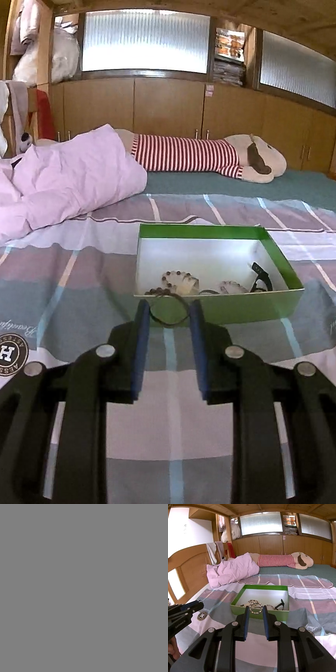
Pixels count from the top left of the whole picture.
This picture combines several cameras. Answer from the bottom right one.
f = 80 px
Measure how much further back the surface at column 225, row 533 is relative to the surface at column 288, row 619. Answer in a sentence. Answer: The additional distance from the camera to the surface at column 225, row 533, beyond the surface at column 288, row 619, is 78.5 cm.
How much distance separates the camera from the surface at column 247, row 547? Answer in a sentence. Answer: By my estimate, the surface at column 247, row 547 is 121.1 cm from the camera.
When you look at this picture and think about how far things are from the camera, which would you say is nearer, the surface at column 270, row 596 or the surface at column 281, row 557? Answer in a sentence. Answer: The surface at column 270, row 596 and the surface at column 281, row 557 differ in depth, and the closer of them is the surface at column 270, row 596.
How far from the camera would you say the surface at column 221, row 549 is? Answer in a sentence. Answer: The surface at column 221, row 549 is at a depth of 93.0 cm.
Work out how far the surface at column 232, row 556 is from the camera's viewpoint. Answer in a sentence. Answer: Looking through the camera, the surface at column 232, row 556 is about 121.4 cm away.
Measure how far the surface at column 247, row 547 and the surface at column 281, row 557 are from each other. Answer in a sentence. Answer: From the surface at column 247, row 547 to the surface at column 281, row 557 it is 58.1 cm.
